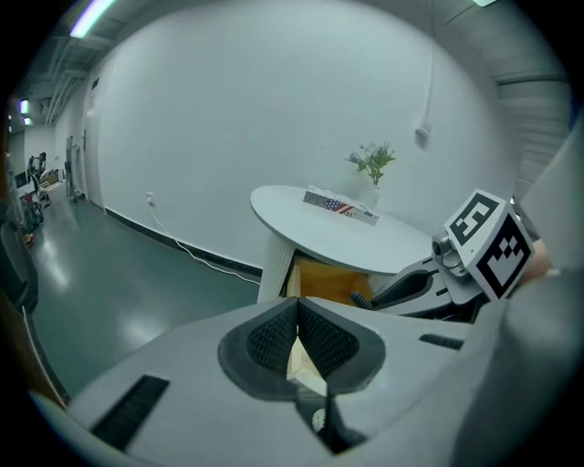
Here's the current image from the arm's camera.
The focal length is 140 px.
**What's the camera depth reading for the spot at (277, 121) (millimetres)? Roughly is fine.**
That's 591 mm.

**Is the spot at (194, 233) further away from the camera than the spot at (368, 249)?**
Yes

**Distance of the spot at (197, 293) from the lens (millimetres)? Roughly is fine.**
Estimated at 776 mm.

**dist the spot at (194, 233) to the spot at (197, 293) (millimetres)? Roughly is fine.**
Looks like 438 mm.

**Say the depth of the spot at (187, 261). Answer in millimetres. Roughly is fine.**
The depth is 942 mm.

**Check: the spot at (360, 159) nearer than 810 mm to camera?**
Yes

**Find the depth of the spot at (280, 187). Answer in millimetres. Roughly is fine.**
527 mm from the camera.

